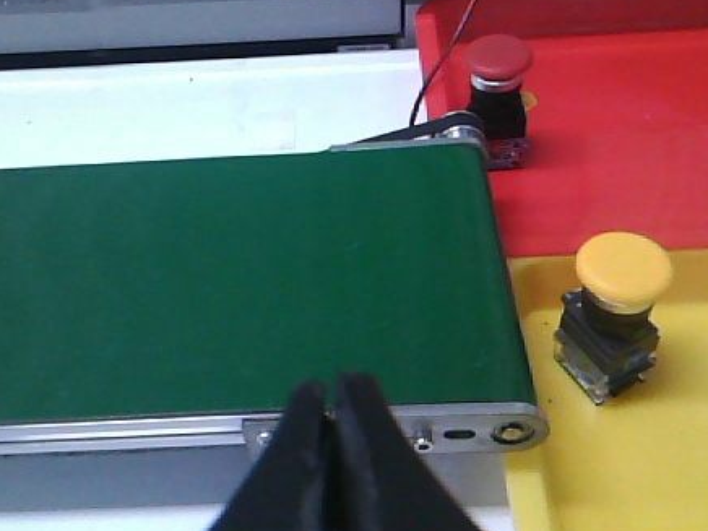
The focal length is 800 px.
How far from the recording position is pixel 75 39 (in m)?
0.578

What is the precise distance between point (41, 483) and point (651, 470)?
0.270 m

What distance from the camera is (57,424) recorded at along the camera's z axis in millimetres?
306

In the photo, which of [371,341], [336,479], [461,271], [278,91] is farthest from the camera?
[278,91]

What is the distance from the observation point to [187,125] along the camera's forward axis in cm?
53.7

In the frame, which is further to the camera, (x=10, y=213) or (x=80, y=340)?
(x=10, y=213)

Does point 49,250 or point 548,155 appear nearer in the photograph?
point 49,250

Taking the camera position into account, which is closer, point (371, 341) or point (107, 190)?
point (371, 341)

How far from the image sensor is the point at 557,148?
498 millimetres

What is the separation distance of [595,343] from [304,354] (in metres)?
0.129

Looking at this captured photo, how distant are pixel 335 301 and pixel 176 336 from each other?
6.8 cm

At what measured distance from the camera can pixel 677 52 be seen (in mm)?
556

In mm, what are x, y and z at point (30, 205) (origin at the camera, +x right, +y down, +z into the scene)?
(-158, -29, 385)

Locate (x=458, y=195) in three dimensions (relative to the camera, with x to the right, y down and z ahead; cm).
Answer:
(4.9, -3.3, 37.6)

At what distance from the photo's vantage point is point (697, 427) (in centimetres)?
36.5

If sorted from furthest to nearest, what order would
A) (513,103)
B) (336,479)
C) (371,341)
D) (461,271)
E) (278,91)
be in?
(278,91) > (513,103) > (461,271) > (371,341) > (336,479)

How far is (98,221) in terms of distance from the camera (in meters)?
0.375

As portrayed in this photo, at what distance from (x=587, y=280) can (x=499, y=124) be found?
153 mm

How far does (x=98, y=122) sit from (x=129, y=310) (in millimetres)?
249

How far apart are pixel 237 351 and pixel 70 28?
0.358 m

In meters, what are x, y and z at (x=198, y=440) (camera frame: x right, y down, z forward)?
(-0.060, 0.068, 0.313)

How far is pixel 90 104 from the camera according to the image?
0.558 meters

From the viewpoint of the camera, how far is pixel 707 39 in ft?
1.844
